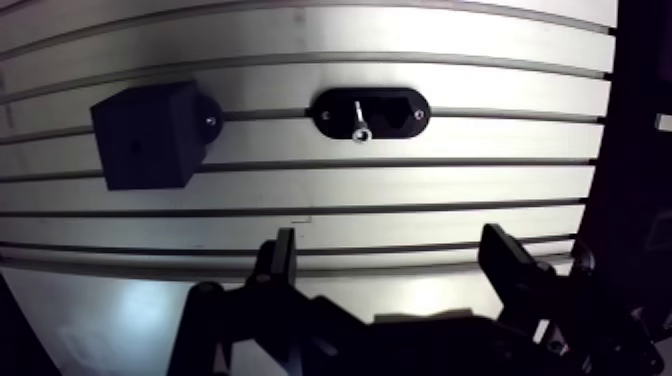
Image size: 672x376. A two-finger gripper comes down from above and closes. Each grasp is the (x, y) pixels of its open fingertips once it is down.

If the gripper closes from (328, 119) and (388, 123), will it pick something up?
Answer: Yes

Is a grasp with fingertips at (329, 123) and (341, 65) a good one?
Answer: No

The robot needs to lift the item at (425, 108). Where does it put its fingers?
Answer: [[395, 147], [397, 76]]

